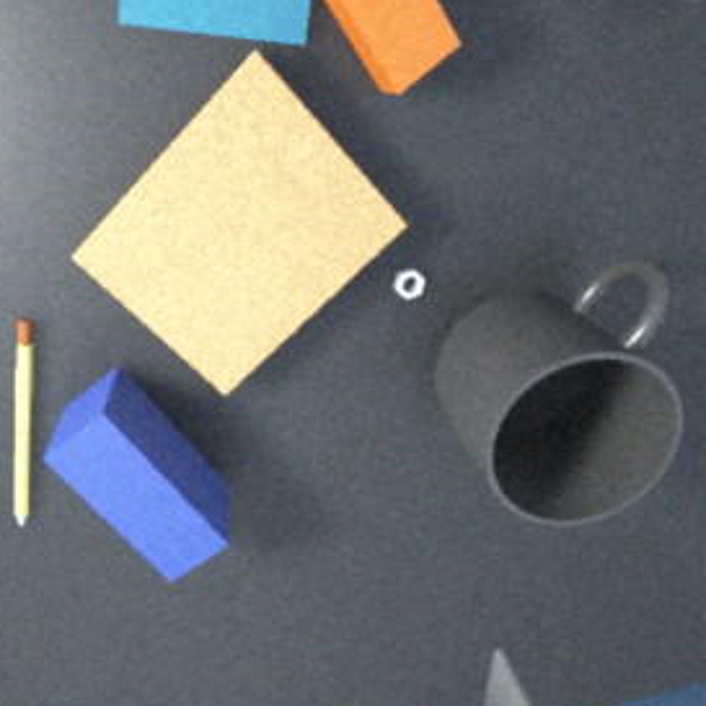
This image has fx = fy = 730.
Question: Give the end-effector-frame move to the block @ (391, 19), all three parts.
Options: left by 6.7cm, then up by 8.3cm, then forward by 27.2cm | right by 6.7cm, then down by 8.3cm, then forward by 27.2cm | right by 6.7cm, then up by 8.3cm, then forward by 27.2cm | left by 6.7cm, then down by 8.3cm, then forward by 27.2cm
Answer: right by 6.7cm, then up by 8.3cm, then forward by 27.2cm

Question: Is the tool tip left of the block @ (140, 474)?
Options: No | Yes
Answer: No

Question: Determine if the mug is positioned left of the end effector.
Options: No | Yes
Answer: No

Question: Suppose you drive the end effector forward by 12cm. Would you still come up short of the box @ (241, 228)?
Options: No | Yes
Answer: Yes

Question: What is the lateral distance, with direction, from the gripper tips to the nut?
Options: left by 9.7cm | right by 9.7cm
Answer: right by 9.7cm

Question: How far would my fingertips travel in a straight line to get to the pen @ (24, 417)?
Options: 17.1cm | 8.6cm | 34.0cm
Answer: 34.0cm

